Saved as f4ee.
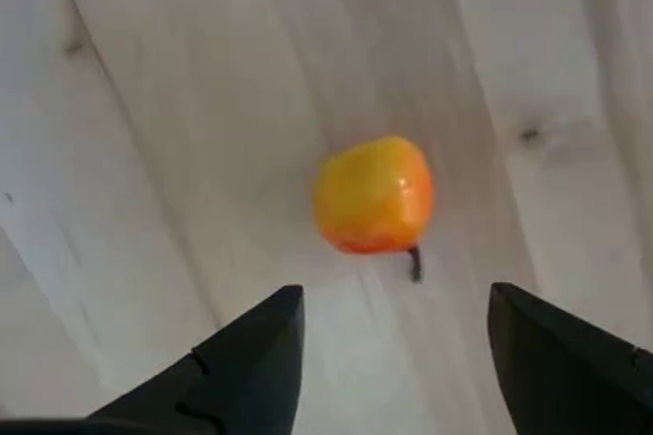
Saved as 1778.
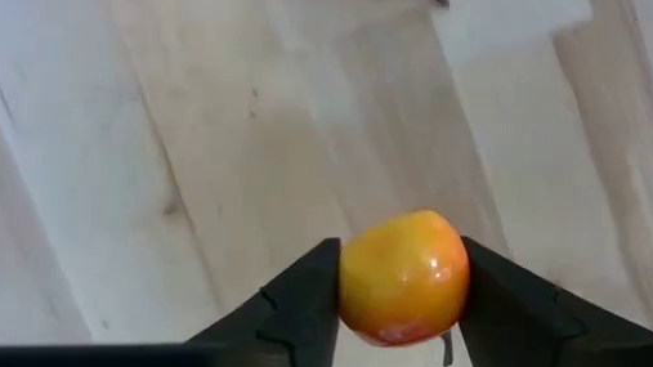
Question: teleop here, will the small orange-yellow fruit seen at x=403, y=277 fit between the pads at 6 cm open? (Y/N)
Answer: Y

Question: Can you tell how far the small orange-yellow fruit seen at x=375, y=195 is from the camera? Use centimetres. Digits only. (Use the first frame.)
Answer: 12.2

